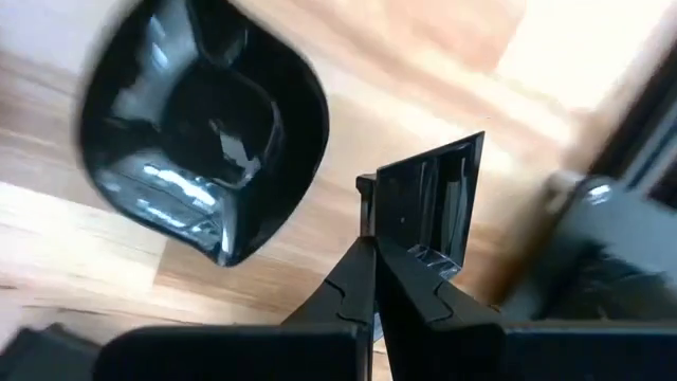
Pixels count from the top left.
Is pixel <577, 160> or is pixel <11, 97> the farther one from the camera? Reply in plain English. Of pixel <577, 160> and pixel <11, 97>, the more distant from the viewpoint is pixel <577, 160>.
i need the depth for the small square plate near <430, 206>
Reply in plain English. The camera sees the small square plate near <430, 206> at a depth of 118 millimetres.
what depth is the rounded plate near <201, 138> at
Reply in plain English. Along the camera's viewing axis, the rounded plate near <201, 138> is 127 millimetres out.
